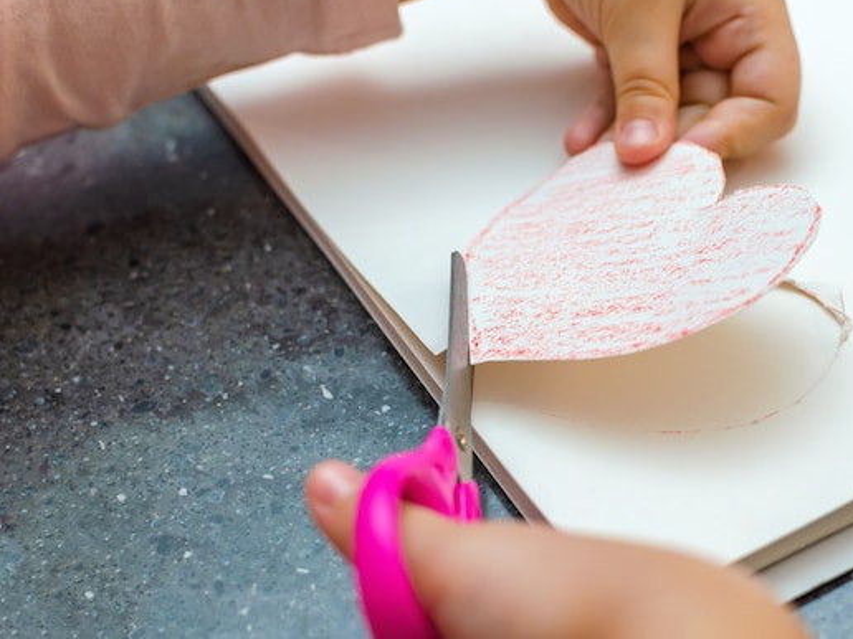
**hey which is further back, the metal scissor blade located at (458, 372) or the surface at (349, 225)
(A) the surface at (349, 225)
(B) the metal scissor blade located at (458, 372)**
A

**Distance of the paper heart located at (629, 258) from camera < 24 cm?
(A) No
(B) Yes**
A

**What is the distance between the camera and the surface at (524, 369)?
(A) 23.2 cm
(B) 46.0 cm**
B

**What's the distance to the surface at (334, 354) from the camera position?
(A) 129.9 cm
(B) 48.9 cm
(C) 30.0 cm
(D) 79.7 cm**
B

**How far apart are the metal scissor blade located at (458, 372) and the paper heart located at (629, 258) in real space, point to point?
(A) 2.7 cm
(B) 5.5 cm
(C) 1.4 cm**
B

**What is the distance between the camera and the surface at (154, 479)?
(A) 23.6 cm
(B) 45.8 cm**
B

